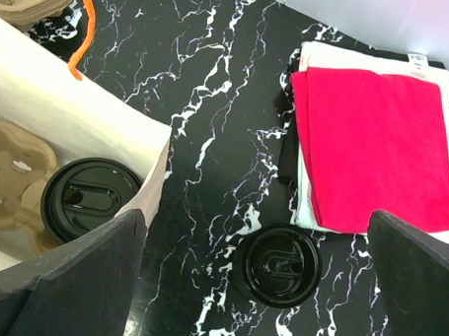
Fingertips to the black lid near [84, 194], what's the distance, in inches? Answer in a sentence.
The black lid near [84, 194] sits 9.3 inches from the gripper's fingertips.
